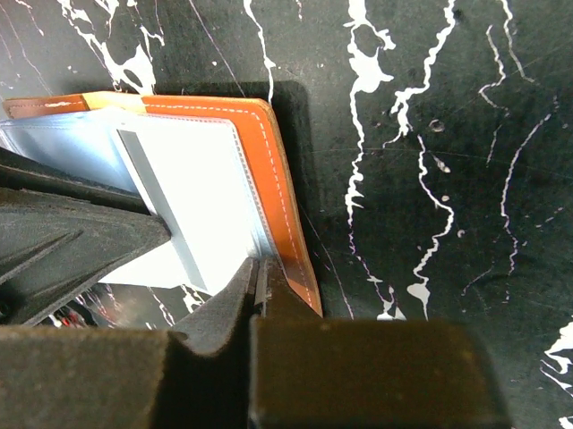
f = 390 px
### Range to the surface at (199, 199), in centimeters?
15

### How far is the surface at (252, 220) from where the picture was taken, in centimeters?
14

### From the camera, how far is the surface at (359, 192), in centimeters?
11

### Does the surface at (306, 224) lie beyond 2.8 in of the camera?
Yes

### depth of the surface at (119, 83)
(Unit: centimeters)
15

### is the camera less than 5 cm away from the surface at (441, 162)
No

